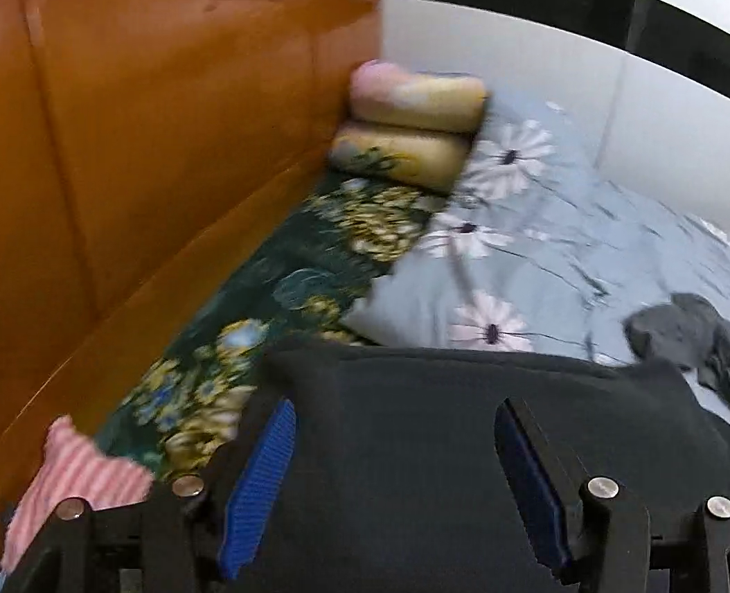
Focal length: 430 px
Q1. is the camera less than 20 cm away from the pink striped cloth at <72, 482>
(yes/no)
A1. no

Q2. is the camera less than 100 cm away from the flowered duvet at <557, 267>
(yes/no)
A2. yes

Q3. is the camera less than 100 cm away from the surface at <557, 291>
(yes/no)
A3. yes

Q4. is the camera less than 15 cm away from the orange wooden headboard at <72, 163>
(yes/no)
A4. no

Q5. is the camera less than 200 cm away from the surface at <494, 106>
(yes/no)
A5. yes

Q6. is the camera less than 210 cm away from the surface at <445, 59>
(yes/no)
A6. yes

